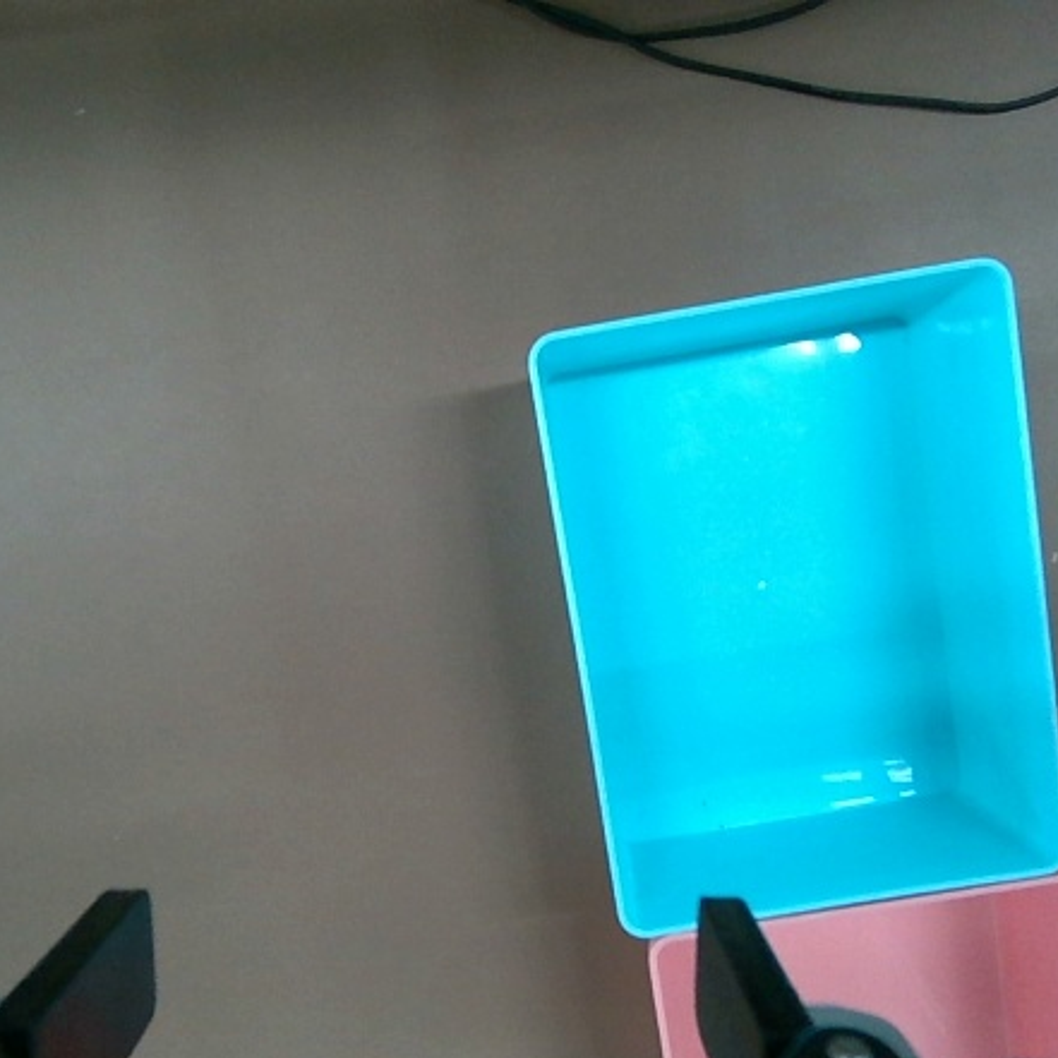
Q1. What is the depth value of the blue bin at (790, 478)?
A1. Around 55.8 centimetres

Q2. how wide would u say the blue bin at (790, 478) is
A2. Around 25.4 centimetres

